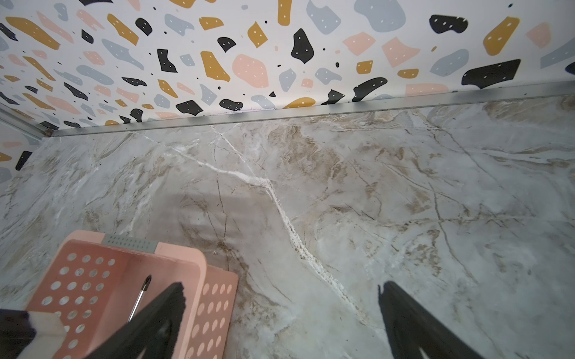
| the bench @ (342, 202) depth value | 251 millimetres |
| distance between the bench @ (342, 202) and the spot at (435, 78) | 218 millimetres |
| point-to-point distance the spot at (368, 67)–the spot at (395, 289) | 290 millimetres |
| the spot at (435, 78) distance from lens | 285 millimetres |
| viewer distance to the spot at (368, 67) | 288 millimetres |
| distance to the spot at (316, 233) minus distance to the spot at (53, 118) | -288 millimetres |
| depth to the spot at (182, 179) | 343 millimetres |
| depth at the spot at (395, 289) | 83 millimetres |
